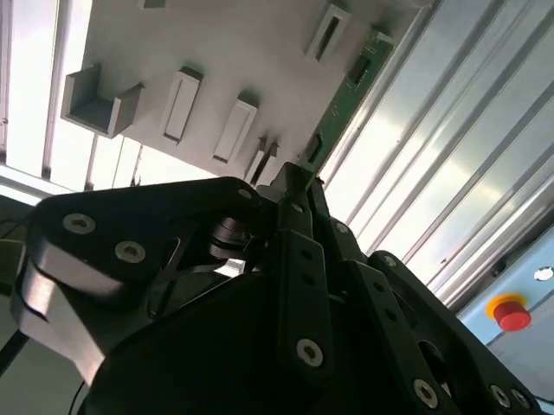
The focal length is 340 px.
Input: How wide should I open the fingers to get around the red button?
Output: 27 mm.
